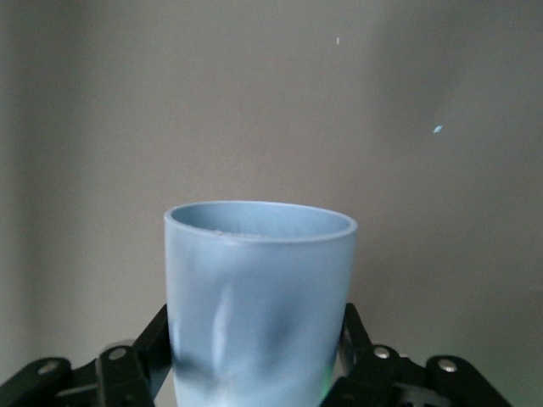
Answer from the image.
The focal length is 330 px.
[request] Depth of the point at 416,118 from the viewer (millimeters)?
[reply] about 381 mm
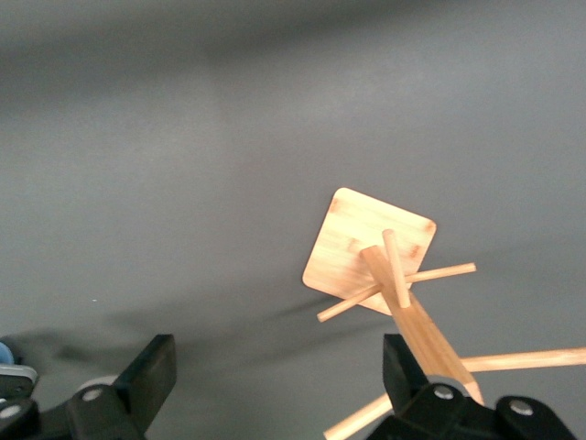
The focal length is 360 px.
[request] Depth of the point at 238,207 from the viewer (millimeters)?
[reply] about 546 mm
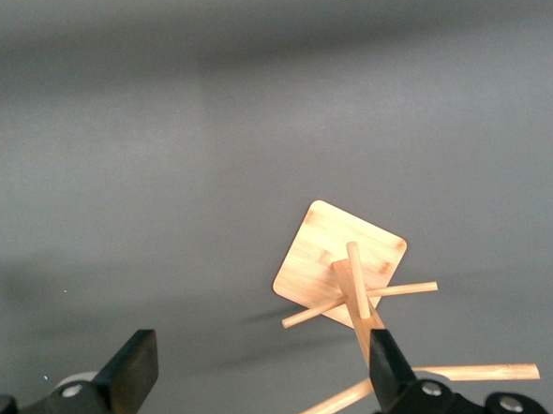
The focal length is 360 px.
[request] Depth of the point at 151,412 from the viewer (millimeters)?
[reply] about 603 mm
